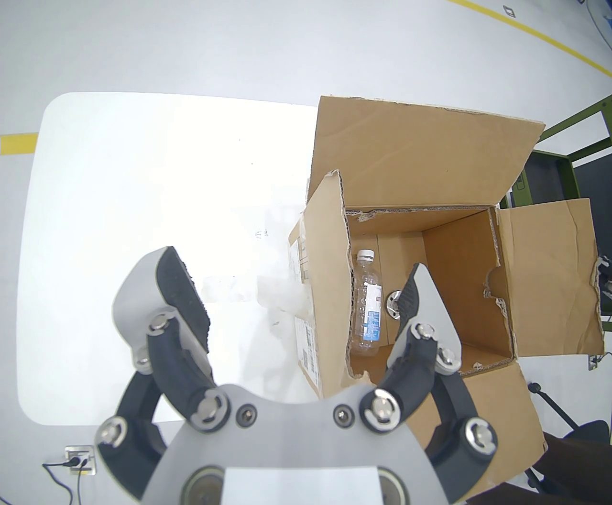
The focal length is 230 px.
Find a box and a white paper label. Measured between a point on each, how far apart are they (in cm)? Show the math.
Box: at (409, 183), depth ≈ 28.7 cm
White paper label: at (373, 291), depth ≈ 39.1 cm
Offset in the image plane ≈ 15.5 cm
Depth offset = 39.1 - 28.7 = 10.4 cm
Straight-line distance = sqrt(offset in the image plane^2 + depth offset^2) = sqrt(15.5^2 + 10.4^2) = 18.7 cm
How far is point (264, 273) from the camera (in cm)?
42.0
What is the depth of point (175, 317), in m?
0.081
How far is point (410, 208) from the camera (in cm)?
31.7
